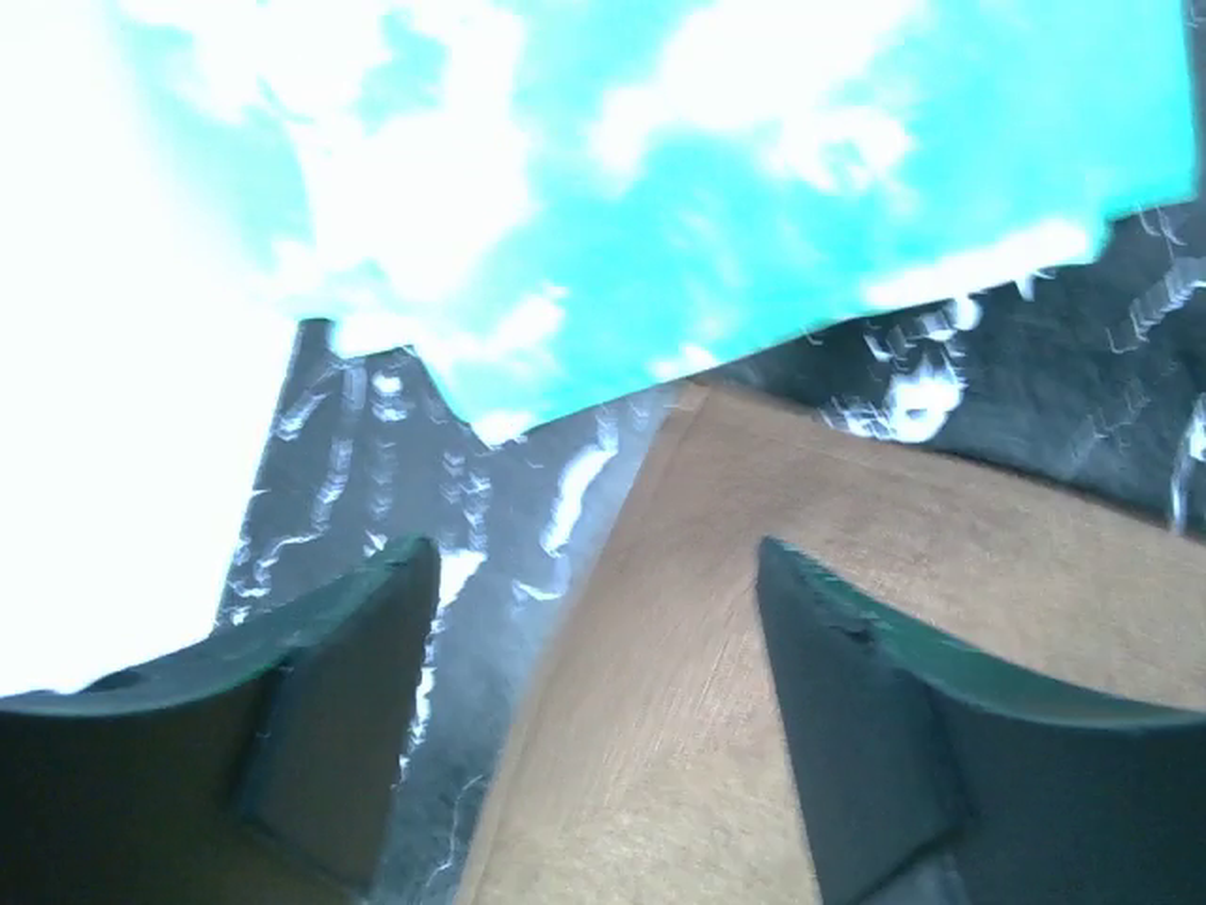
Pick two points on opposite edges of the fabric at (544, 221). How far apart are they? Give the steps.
Real size ≈ 31.9 cm
Edges: (206, 221), (1107, 221)
Apparent size = 1107 - 206 = 901 px
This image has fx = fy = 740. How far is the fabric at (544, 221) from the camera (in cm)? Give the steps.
Distance = focal length * real size / apparent size = 740 * 31.9 / 901 = 26.2 cm
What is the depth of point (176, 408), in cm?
35.7
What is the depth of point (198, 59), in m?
0.27
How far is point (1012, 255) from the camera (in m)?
0.21
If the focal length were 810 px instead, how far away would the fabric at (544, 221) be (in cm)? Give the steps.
Distance = focal length * real size / apparent size = 810 * 31.9 / 901 = 28.7 cm
